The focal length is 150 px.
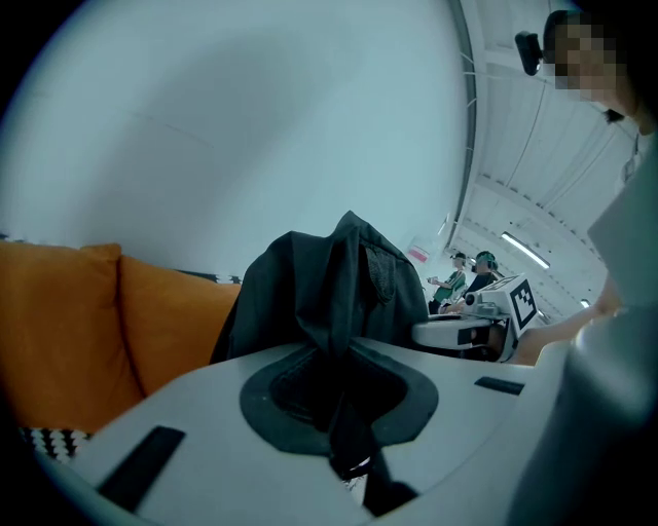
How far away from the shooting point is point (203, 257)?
0.319m

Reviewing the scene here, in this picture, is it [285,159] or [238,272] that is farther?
[238,272]

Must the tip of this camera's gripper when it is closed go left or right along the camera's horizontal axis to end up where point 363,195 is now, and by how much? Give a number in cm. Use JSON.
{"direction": "right", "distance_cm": 12.8}

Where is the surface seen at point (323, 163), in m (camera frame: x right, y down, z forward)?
(-0.020, -0.285, 0.405)

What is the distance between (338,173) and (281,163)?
0.200 metres

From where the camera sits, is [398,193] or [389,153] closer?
[389,153]

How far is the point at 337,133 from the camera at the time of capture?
37.2cm

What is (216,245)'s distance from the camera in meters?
0.330

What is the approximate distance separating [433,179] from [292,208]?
1.201 metres

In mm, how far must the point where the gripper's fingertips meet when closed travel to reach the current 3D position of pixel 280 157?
390

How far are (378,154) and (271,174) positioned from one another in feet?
1.436

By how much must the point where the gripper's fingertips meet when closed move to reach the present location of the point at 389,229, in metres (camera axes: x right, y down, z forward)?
(0.359, -0.256, 0.813)

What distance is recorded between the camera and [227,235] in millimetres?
339

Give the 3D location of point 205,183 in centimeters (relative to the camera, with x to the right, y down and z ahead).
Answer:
(-25.1, -15.8, 24.1)

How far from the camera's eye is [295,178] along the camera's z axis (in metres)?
0.377

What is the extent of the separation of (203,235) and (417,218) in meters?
1.397

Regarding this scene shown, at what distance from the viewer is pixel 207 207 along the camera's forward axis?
0.888 feet

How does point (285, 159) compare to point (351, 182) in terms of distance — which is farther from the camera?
point (351, 182)

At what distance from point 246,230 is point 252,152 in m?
0.188

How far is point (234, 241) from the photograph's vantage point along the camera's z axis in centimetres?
36.1

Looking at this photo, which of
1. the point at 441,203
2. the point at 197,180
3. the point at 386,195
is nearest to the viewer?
the point at 197,180

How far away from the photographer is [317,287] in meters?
0.109

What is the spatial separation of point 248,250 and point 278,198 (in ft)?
0.532

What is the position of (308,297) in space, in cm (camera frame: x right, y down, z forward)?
(-1.5, 2.5, 10.8)

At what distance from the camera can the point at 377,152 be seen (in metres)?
0.514

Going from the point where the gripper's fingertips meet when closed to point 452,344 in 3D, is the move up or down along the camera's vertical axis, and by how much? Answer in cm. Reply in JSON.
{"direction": "down", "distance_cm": 4.6}

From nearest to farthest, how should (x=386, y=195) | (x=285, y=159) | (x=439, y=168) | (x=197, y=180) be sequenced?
(x=197, y=180), (x=285, y=159), (x=386, y=195), (x=439, y=168)
